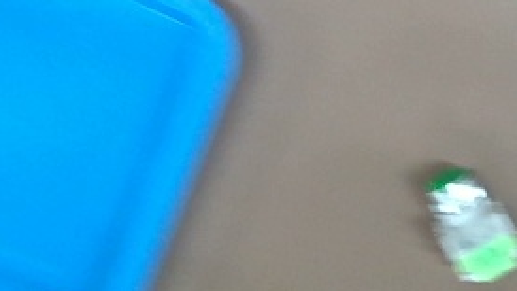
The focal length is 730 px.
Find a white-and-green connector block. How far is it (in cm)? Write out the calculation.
Location: (476, 227)
Endpoints: (439, 172), (501, 276)
Apparent size = sqrt((501 - 439)**2 + (276 - 172)**2) = 121 px
True size ~ 6.9 cm
Distance = focal length * true size / apparent size = 730 * 6.9 / 121 = 41.6 cm
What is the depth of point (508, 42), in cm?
43.3
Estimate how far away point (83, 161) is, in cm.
44.7
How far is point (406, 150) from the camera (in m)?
0.445
